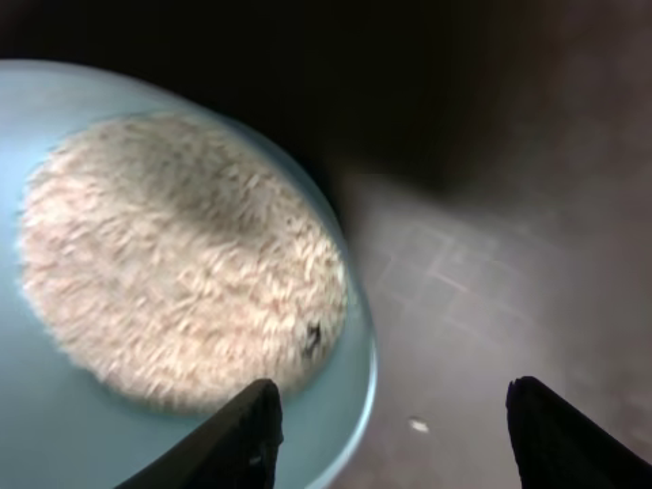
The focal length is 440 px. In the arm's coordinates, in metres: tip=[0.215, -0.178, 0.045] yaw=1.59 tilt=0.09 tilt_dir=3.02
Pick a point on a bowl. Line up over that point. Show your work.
Bowl: pixel (55, 433)
Going straight down, the gripper lands at: (389, 292)
Error right in the image: about -0.097 m
Error up in the image: about -0.032 m
Image right, in the arm's axes = (cos(yaw), sin(yaw)) = (cos(1.59), sin(1.59)) = (-0.019, 1.000)
Image up, in the arm's axes = (-sin(yaw), cos(yaw)) = (-1.000, -0.019)
Move = error right * image right + error up * image up = -0.097 * (-0.019, 1.000) + (-0.032) * (-1.000, -0.019) = (0.034, -0.096) m
New position = tip + move = (0.215, -0.178) + (0.034, -0.096) = (0.249, -0.274) m
Distance to move = sqrt(0.034^2 + (-0.096)^2) = 0.102 m
Already lined up (within 0.02 m)? 0.102 >= 0.02, so no
